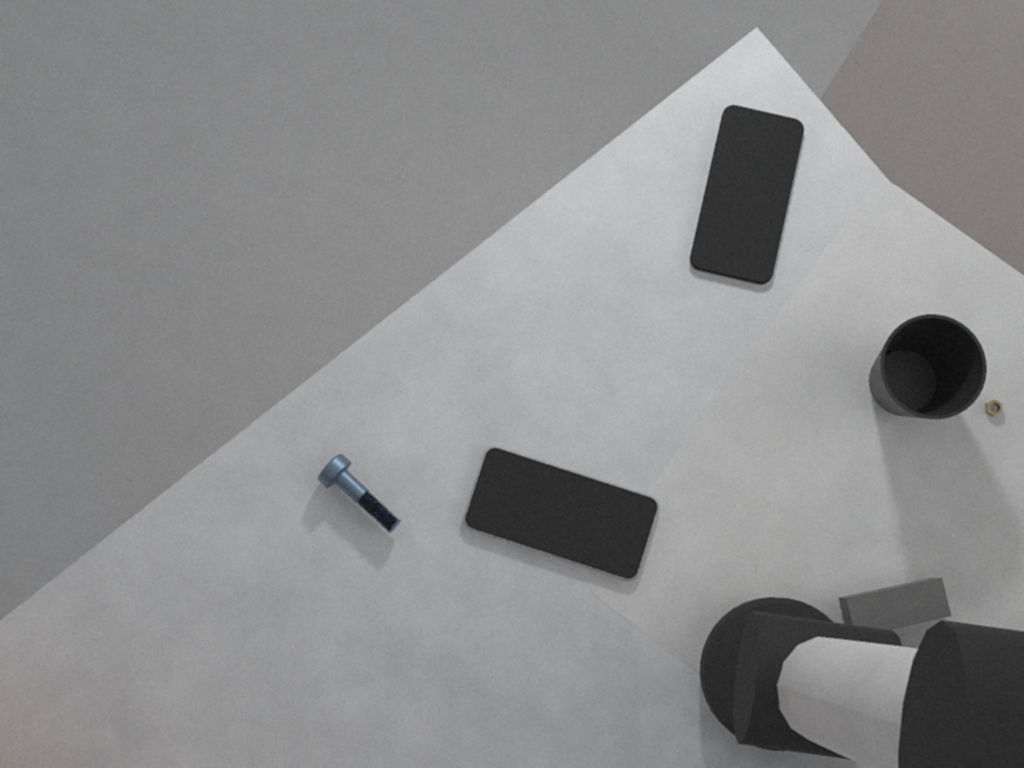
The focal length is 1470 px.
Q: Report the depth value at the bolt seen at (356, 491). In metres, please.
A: 1.24 m
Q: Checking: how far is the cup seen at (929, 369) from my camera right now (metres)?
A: 1.27 m
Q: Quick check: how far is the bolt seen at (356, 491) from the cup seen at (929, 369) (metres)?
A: 0.50 m
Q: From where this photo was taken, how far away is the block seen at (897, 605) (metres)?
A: 1.22 m
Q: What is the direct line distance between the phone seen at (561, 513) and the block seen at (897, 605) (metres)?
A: 0.29 m
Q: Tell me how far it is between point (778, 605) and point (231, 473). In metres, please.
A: 0.48 m
